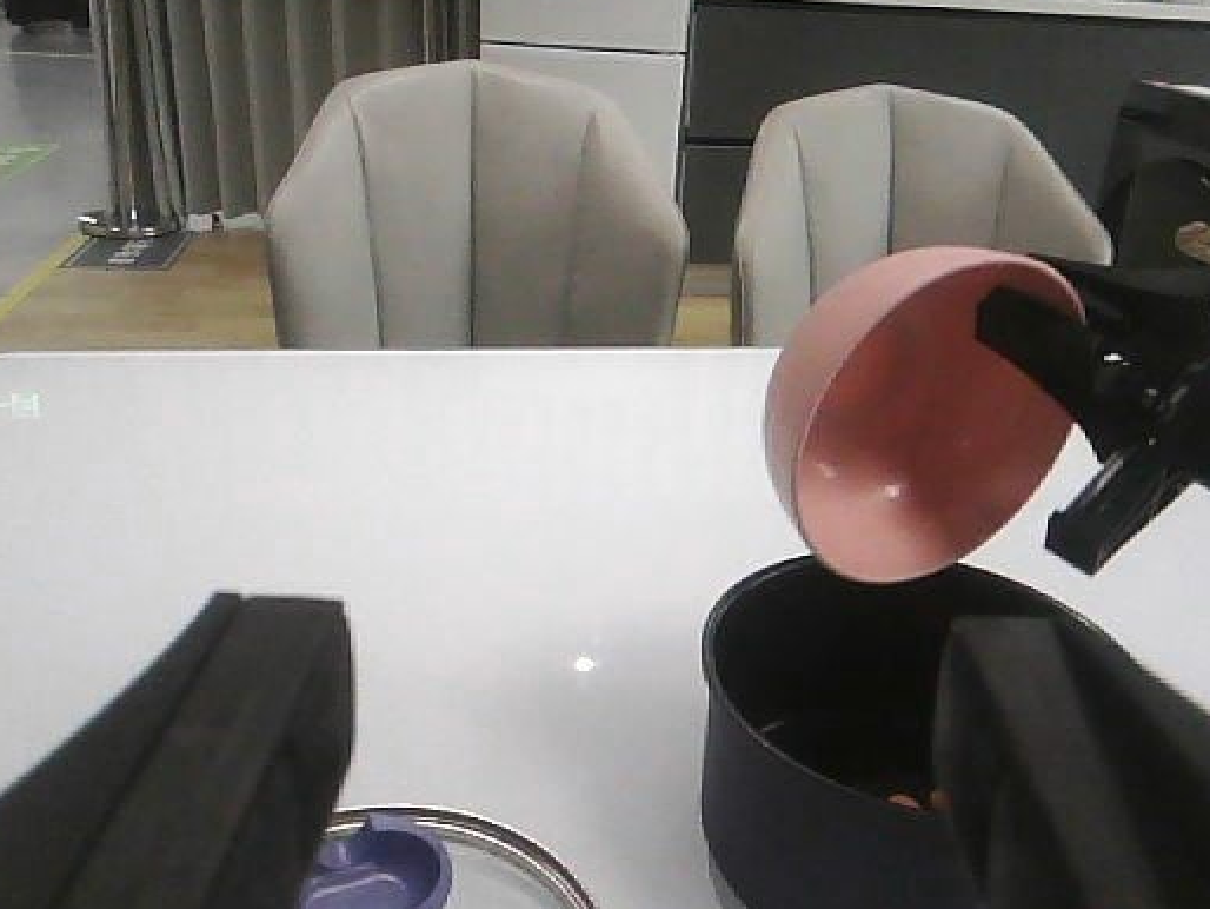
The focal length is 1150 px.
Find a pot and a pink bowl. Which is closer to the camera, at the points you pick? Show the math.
Pot: pixel (822, 662), depth ≈ 53.1 cm
Pink bowl: pixel (912, 439), depth ≈ 45.9 cm
Compare the depths: 45.9 < 53.1
Closer to the camera: pink bowl
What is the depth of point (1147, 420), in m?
0.376
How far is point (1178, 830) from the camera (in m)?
0.081
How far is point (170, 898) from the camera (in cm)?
7.3
